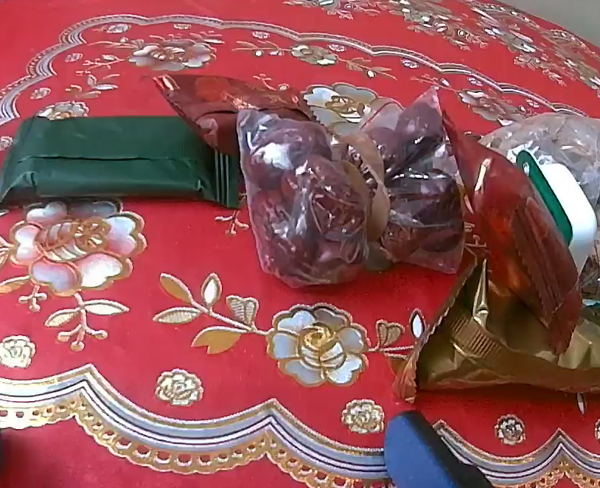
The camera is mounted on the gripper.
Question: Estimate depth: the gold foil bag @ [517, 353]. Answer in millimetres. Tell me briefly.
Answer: About 109 mm from the camera.

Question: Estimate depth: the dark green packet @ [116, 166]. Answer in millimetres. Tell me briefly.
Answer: About 152 mm from the camera.

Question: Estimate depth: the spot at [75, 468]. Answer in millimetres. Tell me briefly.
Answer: About 92 mm from the camera.

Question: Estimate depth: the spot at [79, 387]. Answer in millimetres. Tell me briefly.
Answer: About 106 mm from the camera.

